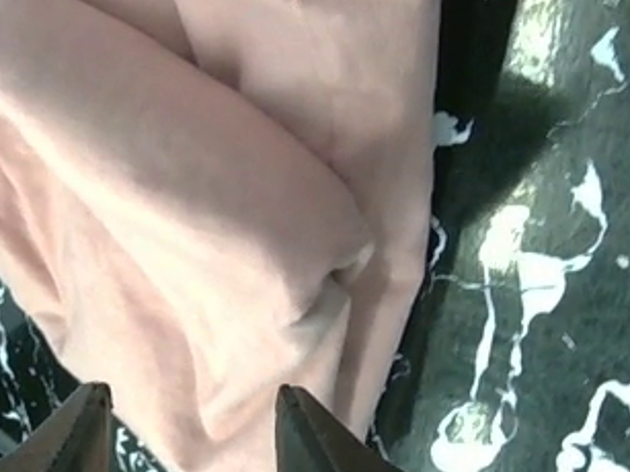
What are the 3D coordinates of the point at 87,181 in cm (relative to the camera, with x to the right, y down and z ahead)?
(-6.1, -1.5, 21.1)

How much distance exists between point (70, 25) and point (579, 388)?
0.180 m

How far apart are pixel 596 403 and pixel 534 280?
3.9 cm

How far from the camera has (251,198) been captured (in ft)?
0.639

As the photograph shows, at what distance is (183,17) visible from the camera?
8.91 inches

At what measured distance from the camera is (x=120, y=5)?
0.250 m

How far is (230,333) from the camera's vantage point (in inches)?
9.01

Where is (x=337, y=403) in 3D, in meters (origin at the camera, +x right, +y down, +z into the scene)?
(0.007, 0.053, 0.255)

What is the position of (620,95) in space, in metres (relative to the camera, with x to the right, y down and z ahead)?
(0.068, -0.031, 0.195)

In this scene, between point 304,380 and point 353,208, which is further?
point 304,380

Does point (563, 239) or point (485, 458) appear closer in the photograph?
point (563, 239)

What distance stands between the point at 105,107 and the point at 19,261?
159 millimetres

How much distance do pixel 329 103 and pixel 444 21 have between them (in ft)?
0.120

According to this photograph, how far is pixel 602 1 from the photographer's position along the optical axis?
19.0 cm

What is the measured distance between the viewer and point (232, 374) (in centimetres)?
24.2

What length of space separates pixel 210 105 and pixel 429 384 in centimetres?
11.6

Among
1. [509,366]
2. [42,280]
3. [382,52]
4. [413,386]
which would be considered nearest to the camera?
[382,52]

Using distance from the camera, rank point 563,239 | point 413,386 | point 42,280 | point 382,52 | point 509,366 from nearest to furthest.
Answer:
point 382,52 → point 563,239 → point 509,366 → point 413,386 → point 42,280

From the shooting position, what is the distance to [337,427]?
0.391 ft

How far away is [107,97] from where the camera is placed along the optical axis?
0.214m

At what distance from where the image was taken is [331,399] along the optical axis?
0.246 metres

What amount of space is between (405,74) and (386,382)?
0.118m

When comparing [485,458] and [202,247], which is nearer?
[202,247]
